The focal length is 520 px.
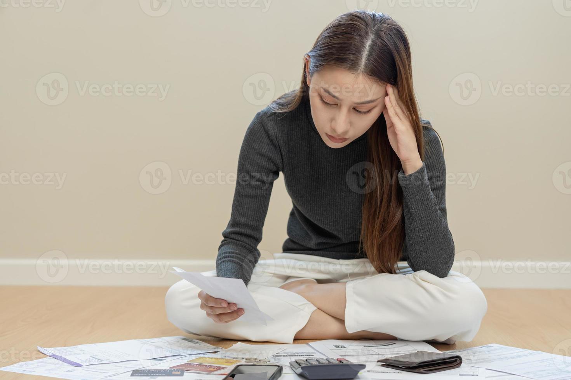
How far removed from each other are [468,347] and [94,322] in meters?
0.96

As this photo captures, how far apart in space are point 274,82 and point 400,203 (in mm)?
933

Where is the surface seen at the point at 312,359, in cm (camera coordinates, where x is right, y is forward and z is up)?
(5, 92, -30)

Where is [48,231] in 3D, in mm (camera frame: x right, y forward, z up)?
(-924, 2020, -163)

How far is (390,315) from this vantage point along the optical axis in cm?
111

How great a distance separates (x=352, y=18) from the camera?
111 cm

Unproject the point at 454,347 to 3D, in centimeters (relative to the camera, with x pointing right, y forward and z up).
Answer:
(38, 116, -35)

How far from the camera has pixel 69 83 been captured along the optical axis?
1983 millimetres

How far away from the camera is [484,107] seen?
195cm

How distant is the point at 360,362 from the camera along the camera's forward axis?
3.16ft

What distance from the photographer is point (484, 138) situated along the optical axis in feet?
6.41

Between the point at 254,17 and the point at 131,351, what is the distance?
1348 millimetres

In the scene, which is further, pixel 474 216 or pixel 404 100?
pixel 474 216

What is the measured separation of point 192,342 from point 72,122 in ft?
3.94

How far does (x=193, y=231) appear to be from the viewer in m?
2.01

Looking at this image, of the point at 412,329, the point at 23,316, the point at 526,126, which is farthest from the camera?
the point at 526,126

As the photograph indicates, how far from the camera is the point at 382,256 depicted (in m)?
1.22

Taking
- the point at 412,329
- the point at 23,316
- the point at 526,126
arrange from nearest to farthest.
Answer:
the point at 412,329
the point at 23,316
the point at 526,126

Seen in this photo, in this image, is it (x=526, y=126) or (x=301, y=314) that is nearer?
(x=301, y=314)

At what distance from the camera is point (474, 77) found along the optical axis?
1.94 metres

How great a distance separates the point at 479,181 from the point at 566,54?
1.84 ft

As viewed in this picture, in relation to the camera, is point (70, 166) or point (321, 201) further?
point (70, 166)

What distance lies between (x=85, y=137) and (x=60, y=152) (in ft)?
0.38
